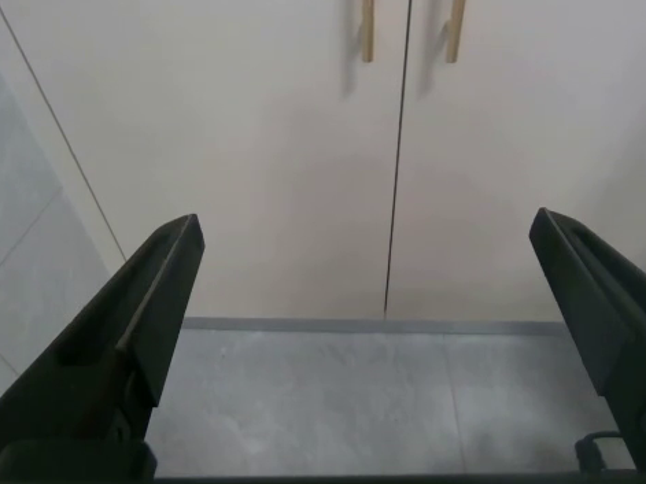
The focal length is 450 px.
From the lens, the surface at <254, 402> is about 0.701 m away.
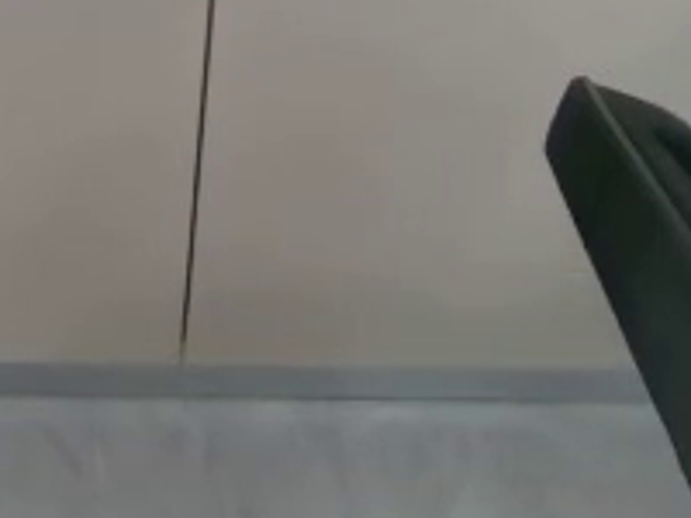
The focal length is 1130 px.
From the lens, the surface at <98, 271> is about 0.606 m away.
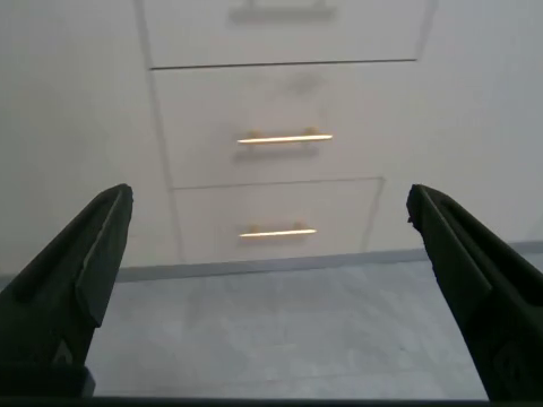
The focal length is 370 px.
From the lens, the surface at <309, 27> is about 0.490 m away.
